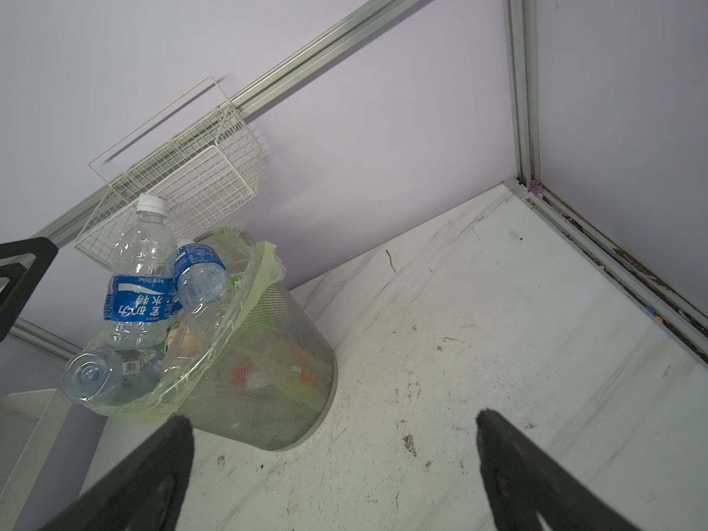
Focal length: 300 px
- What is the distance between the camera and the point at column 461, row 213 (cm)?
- I'd estimate 65.4 centimetres.
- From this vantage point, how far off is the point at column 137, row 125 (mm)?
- It's 455 millimetres away.
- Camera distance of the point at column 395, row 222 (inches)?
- The camera is 27.4 inches from the point at column 395, row 222.
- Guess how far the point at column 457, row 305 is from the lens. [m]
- It's 0.535 metres away.
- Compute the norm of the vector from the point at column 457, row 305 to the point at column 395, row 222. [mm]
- Best guess: 242 millimetres.
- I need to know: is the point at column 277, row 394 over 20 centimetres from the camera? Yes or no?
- Yes.
